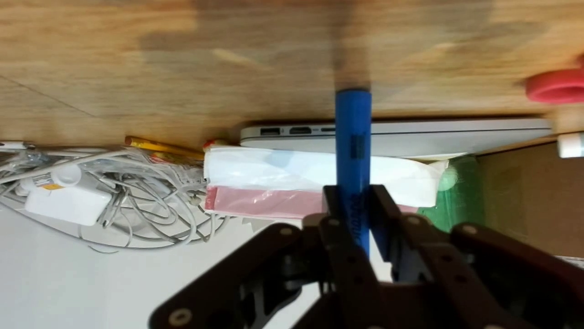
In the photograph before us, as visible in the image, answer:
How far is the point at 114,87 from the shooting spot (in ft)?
0.492

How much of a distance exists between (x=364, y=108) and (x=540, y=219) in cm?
34.5

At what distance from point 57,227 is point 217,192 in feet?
0.918

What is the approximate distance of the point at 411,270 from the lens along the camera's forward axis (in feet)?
0.347

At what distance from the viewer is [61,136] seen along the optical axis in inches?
10.00

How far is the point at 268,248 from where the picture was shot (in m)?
0.107

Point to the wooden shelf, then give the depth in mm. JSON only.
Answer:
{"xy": [218, 77], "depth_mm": 143}

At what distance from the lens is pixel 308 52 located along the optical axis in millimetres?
121

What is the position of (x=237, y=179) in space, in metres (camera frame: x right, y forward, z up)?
(-0.053, 0.313, -0.012)

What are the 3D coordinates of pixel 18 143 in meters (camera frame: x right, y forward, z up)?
(-0.218, 0.265, 0.019)

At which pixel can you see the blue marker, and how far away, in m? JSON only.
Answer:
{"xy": [353, 136], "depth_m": 0.158}

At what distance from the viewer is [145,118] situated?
20.9 cm

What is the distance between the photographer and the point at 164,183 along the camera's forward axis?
14.13 inches

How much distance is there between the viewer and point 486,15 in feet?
0.327

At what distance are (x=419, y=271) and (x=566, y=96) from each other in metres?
0.132

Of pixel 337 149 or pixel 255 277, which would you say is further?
pixel 337 149

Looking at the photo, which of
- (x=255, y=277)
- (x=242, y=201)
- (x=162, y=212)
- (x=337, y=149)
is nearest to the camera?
(x=255, y=277)

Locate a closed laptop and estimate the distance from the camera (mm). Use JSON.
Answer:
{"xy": [456, 136], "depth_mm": 235}

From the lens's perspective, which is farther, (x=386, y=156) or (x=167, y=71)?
(x=386, y=156)

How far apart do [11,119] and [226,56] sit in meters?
0.163
